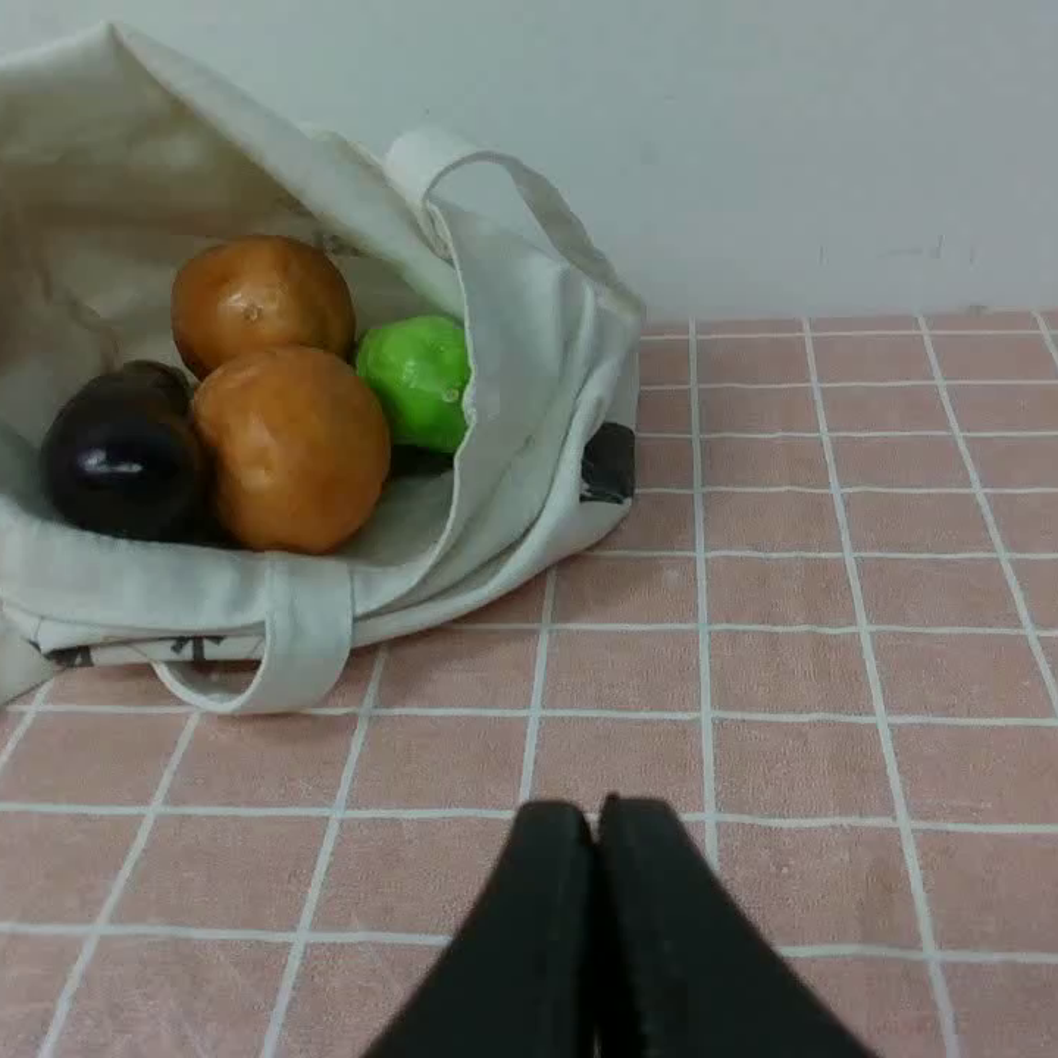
Depth of the cloth bag at (x=83, y=159) from the viewer? Roughly is fine.
16 inches
Does the dark eggplant at (x=121, y=450) measure less than 3.9 inches from side to side?
yes
Between the dark eggplant at (x=121, y=450) and the cloth bag at (x=83, y=159), how far is it? Roughly is fine.
5 inches
